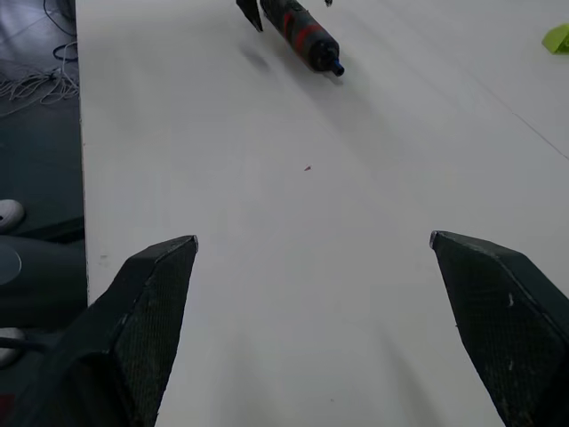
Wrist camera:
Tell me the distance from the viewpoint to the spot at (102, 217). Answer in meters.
0.232 meters

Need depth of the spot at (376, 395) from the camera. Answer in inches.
6.7 inches

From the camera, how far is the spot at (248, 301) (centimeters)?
19.7 centimeters

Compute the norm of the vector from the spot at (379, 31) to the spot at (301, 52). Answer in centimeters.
13.4 centimeters

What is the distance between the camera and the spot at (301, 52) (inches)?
13.1 inches

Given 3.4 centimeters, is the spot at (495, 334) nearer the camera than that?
no

